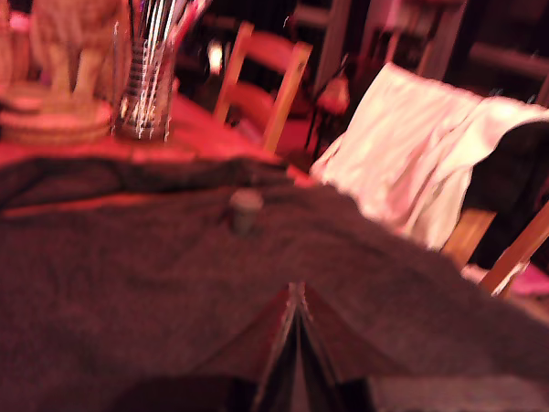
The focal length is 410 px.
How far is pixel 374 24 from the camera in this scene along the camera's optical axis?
11.403ft

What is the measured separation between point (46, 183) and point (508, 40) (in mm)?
3685

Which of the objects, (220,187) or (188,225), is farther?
(220,187)

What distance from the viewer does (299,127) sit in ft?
10.381

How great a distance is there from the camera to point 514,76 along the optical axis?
10.570ft

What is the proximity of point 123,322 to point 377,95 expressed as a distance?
2.035 ft

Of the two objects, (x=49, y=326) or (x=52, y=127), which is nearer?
(x=49, y=326)

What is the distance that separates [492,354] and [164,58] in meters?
0.588

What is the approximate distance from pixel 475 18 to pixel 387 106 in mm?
3308

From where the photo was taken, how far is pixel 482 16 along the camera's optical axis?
3343 millimetres

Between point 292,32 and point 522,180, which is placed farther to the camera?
point 292,32

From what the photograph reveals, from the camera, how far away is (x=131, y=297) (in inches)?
13.34

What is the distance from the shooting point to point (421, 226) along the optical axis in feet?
2.130

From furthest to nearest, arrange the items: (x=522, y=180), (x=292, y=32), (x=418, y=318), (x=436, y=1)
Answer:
(x=436, y=1)
(x=292, y=32)
(x=522, y=180)
(x=418, y=318)

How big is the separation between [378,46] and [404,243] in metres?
3.431

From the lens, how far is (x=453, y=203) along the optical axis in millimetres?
606

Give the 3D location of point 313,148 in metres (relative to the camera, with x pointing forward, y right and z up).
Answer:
(3.119, 0.298, 0.437)

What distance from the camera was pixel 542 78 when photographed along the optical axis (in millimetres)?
3047

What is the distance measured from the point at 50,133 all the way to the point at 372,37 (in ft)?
11.190

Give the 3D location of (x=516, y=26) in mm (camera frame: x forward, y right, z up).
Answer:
(3157, 1861, 1385)

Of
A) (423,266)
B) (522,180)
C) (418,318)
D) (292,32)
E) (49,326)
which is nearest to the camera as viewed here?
(49,326)

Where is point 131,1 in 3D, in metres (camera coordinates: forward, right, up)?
(0.662, -0.226, 0.326)

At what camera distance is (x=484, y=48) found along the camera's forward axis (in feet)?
11.091
